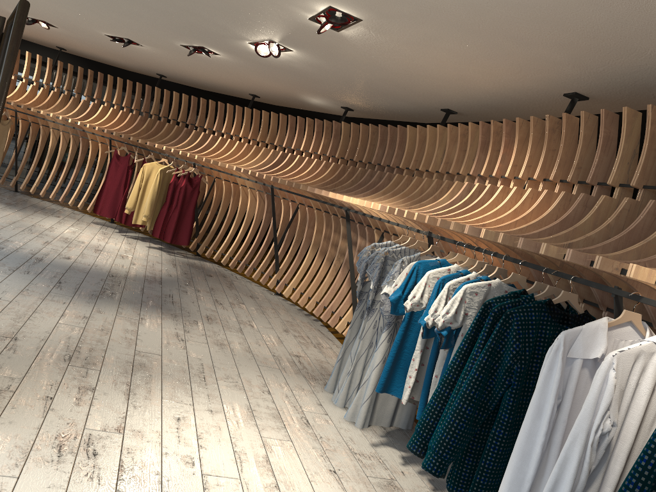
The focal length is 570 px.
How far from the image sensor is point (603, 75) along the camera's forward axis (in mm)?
3808

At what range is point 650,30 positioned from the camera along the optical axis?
9.71ft

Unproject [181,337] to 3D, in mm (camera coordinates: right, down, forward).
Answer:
(-1232, 856, 4782)

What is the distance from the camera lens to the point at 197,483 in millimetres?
2675

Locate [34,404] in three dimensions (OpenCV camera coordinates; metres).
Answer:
(-1.53, 0.88, 2.96)

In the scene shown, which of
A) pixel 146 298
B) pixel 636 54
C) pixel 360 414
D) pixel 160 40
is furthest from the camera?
pixel 160 40

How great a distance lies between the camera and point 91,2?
6079 mm

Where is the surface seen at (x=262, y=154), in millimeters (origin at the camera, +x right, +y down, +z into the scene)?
(-999, -1241, 8643)

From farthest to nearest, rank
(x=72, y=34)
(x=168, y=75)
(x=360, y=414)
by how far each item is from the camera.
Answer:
(x=168, y=75)
(x=72, y=34)
(x=360, y=414)

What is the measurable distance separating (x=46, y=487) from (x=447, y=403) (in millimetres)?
1794

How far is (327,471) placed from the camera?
318 cm

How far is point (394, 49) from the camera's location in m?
4.59

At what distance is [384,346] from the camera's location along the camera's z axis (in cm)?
395

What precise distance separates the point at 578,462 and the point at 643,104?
3.10 m

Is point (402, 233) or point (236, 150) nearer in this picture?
point (402, 233)

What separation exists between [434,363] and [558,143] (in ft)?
6.42

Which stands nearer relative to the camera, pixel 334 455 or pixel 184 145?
pixel 334 455

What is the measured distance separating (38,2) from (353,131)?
4170 mm

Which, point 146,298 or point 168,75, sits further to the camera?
point 168,75

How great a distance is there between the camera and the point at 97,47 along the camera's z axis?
30.2 ft

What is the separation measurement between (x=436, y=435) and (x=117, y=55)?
8.71m

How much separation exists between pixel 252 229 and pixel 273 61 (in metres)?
2.95

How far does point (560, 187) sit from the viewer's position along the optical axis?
159 inches
